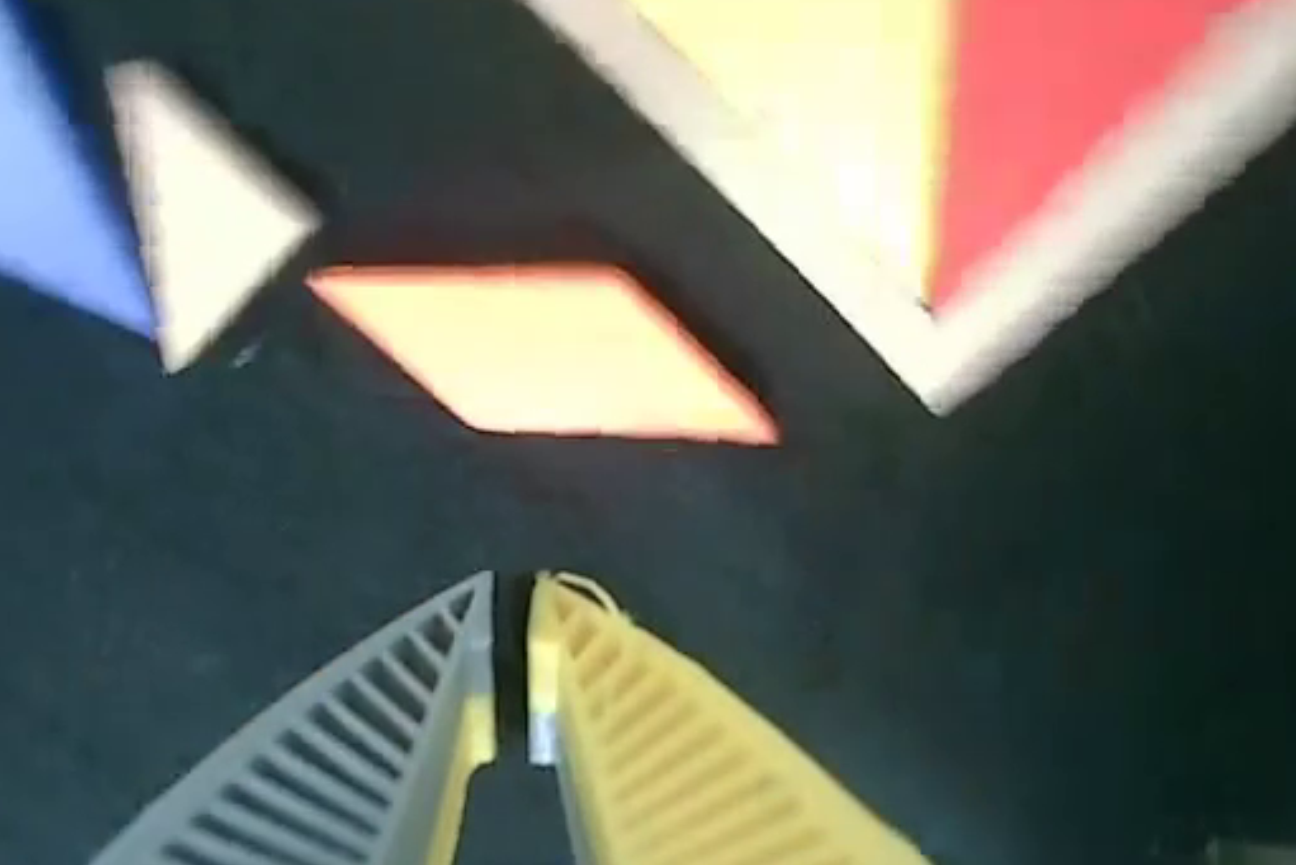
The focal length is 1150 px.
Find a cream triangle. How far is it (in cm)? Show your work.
Pixel: (204, 209)
Edge pixels: (134, 220), (293, 187)
Size in the image = √((293 − 134)² + (220 − 187)²) = 162 px
True size ≈ 2.6 cm
Distance from the camera = focal length × true size / size in the image = 1150 × 2.6 / 162 = 18.5 cm
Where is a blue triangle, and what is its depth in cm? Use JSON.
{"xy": [1, 133], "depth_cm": 17.8}
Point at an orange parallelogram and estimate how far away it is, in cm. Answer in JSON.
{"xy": [549, 346], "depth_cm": 18.9}
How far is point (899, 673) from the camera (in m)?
0.204
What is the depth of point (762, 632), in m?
0.204
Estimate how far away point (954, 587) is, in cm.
19.8
